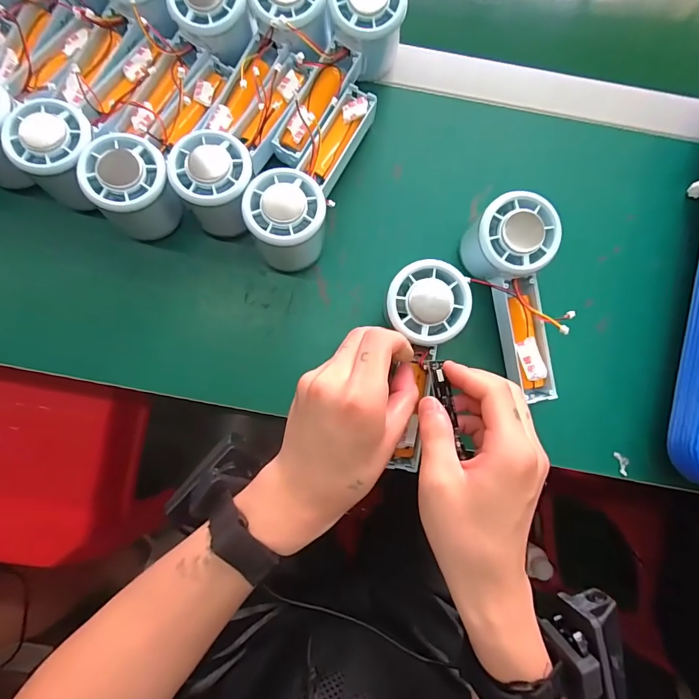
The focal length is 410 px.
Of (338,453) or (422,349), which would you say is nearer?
(338,453)

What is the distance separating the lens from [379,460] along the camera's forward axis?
0.256 meters

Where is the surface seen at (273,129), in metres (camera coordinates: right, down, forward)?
(-0.058, -0.169, 0.312)

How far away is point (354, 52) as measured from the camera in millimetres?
314

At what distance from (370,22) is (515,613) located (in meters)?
0.403

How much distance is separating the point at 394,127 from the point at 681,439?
33.5 centimetres

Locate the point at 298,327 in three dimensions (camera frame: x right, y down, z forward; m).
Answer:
(-0.043, -0.018, 0.336)

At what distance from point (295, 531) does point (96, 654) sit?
0.487 ft

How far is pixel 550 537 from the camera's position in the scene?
3.034ft

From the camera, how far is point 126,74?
1.036 ft

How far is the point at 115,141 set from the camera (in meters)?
0.284

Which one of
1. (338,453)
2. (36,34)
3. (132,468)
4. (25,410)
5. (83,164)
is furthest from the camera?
(132,468)

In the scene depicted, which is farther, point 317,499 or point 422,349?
point 422,349

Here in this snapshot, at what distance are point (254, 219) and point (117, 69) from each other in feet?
0.569

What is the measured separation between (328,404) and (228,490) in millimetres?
105

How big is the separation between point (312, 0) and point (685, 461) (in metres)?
0.430

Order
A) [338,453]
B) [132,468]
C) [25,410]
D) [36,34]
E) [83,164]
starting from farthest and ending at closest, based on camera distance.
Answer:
[132,468] > [25,410] > [36,34] > [83,164] > [338,453]

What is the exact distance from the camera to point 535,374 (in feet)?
0.996

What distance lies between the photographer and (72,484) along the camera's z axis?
1.699 ft

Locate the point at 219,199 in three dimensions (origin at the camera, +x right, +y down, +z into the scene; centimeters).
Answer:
(-9.1, -10.5, 28.5)

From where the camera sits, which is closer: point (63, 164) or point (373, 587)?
point (63, 164)

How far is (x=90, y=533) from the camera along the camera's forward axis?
514 millimetres

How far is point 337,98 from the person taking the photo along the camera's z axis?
1.027ft
